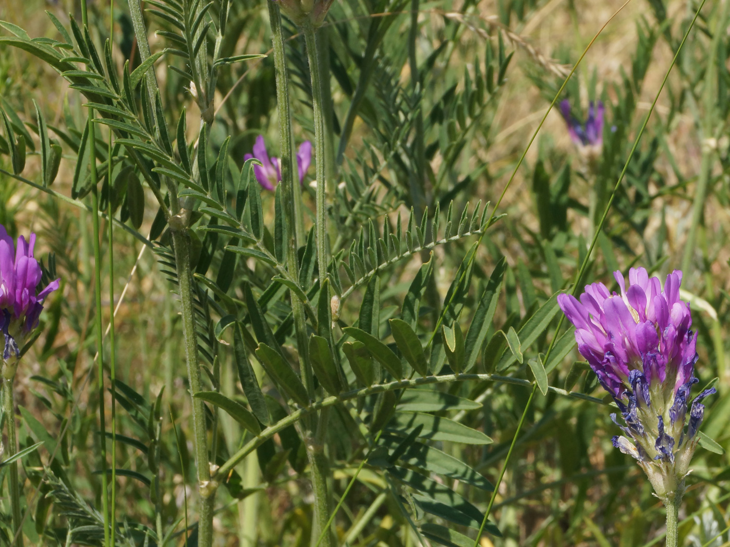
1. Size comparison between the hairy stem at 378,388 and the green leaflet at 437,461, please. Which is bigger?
The hairy stem.
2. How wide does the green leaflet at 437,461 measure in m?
0.005 m.
